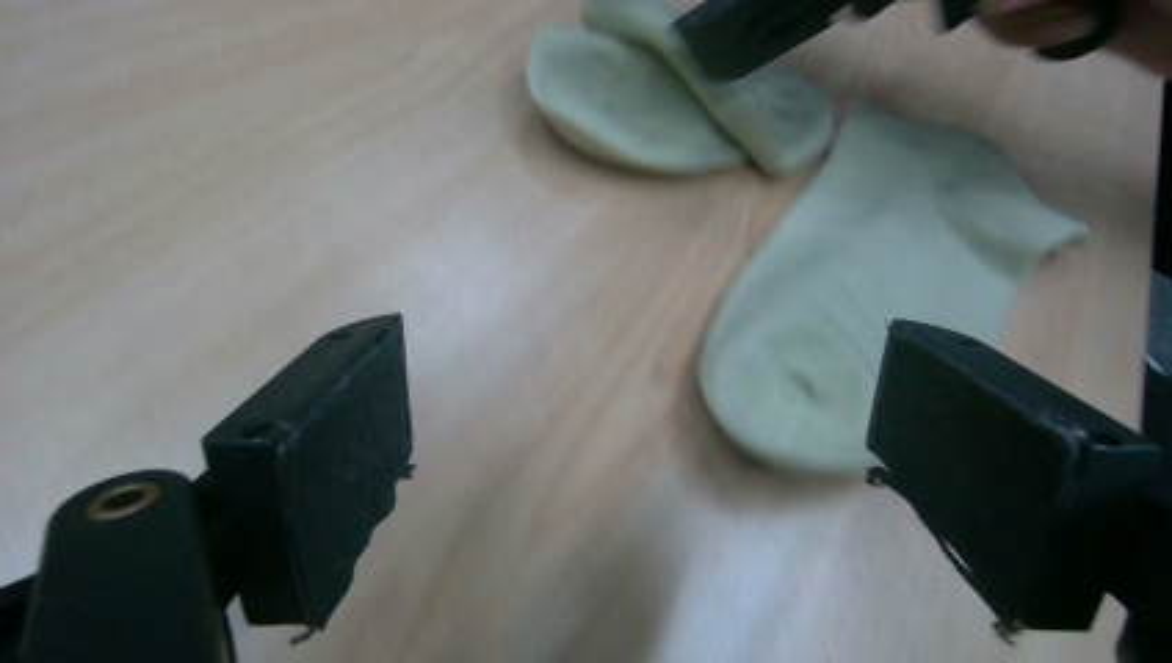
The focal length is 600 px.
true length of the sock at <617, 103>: 7.7 centimeters
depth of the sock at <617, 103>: 20.2 centimeters
